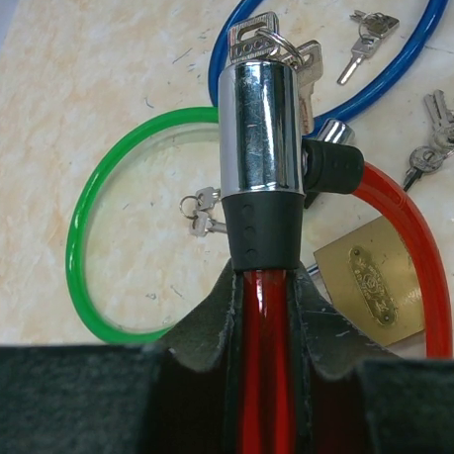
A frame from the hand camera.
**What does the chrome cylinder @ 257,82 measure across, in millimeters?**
22 millimeters

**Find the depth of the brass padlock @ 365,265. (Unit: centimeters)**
23.7 centimeters

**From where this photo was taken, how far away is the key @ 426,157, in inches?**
10.0 inches

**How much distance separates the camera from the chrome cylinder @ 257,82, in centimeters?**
11.9 centimeters

